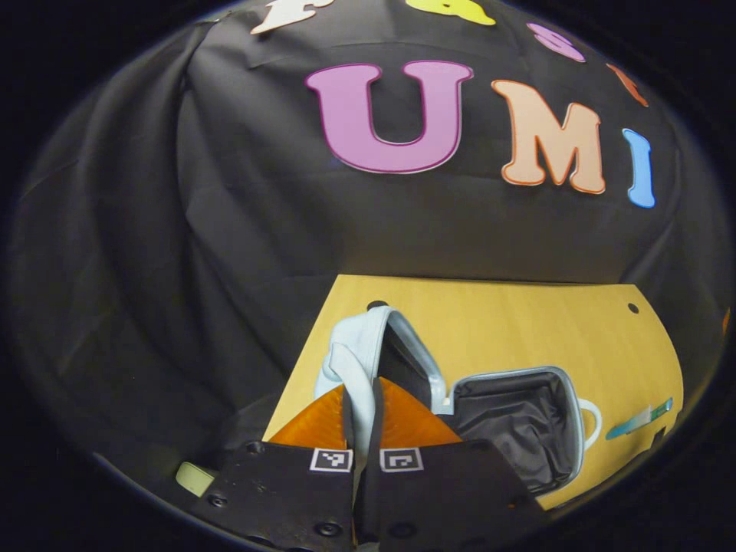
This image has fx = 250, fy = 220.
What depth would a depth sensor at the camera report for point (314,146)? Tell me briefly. Looks like 0.449 m.
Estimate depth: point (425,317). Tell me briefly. About 0.549 m from the camera.
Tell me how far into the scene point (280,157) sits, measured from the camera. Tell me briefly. Approximately 0.469 m.
